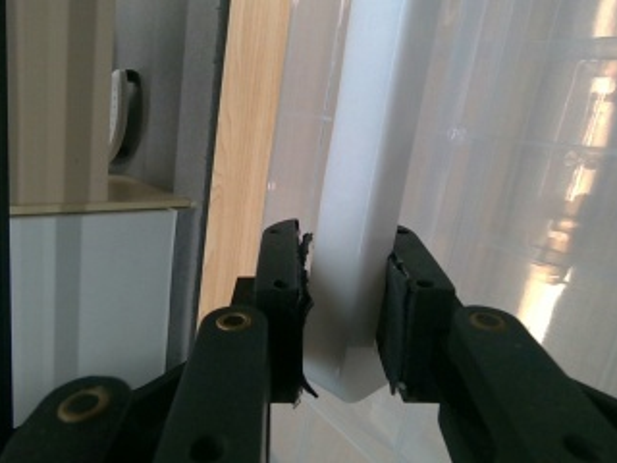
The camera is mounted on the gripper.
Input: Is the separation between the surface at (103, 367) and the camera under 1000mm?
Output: No
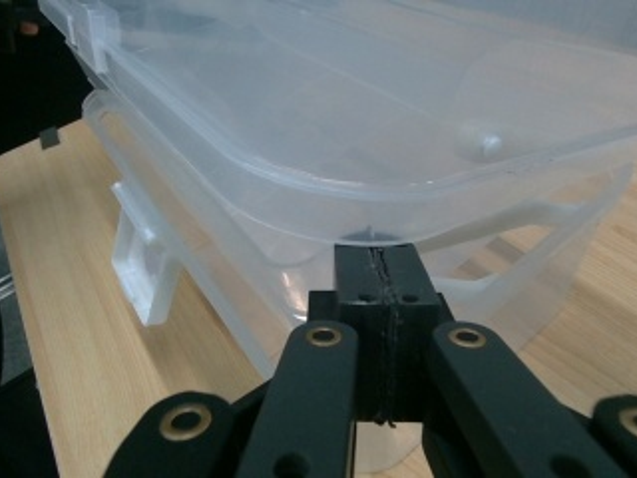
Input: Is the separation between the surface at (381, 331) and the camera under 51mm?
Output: No
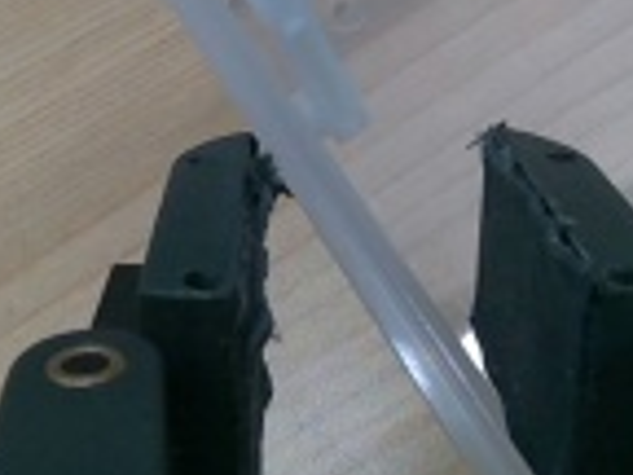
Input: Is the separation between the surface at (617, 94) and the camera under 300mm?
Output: Yes
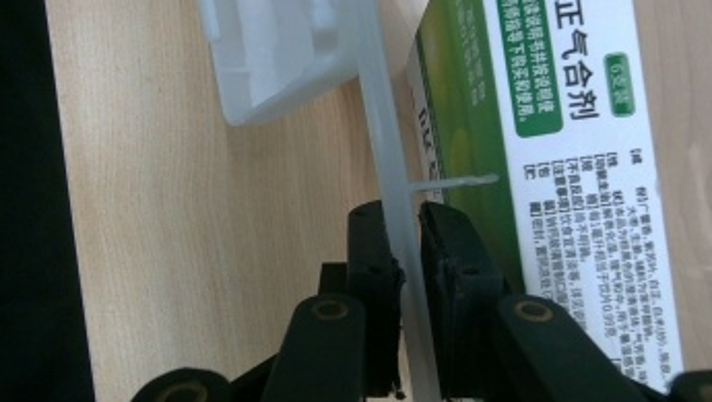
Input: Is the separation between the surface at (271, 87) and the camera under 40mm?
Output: No
